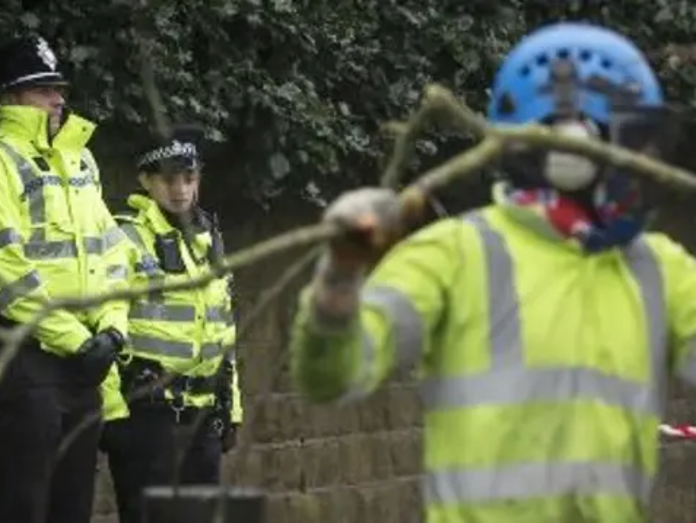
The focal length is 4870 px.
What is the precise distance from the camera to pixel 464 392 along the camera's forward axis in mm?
7999

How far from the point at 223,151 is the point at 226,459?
122cm

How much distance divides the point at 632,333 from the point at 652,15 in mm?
12245

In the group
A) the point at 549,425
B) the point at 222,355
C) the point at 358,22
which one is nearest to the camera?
the point at 549,425

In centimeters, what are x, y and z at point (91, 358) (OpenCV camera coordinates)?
(-76, 29, 1447)

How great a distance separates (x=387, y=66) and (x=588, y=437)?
34.0 feet

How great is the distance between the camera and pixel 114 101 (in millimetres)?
16023

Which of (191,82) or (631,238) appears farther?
(191,82)

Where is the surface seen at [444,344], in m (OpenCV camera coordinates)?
(0.16, 0.14, 8.06)

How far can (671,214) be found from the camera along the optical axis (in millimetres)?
20285

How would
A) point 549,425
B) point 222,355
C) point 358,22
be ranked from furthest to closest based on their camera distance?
point 358,22
point 222,355
point 549,425

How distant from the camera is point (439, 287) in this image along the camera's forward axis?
7999 millimetres

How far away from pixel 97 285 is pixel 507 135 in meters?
6.99

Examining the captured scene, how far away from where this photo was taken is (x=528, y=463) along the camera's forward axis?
795cm

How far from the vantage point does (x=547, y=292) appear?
26.3 feet

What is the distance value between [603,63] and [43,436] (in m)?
6.58

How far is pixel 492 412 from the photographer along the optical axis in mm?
7940

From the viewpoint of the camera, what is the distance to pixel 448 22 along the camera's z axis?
1881cm

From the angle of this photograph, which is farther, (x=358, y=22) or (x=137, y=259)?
(x=358, y=22)

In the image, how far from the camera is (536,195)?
8.14 metres

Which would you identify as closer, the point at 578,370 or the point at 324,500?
the point at 578,370

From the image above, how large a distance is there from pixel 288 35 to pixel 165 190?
1.95 meters

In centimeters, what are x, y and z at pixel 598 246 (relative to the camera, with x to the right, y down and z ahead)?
(42, -3, 805)
